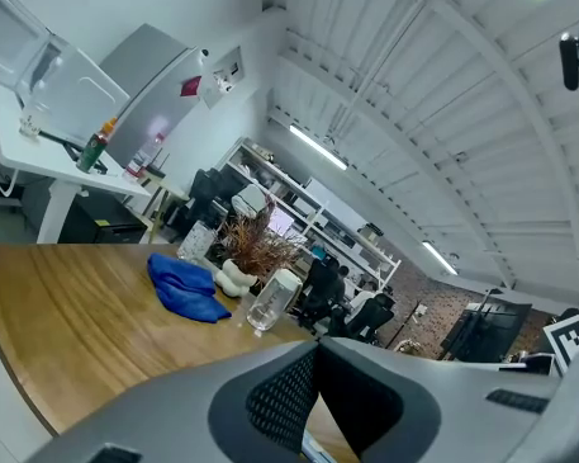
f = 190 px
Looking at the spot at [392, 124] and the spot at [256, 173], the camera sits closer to the spot at [392, 124].
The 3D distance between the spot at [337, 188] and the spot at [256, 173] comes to 1.69 m.
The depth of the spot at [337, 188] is 3.92 m.
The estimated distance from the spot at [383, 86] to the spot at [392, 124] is 0.52 m.
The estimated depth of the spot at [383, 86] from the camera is 1.77 m.
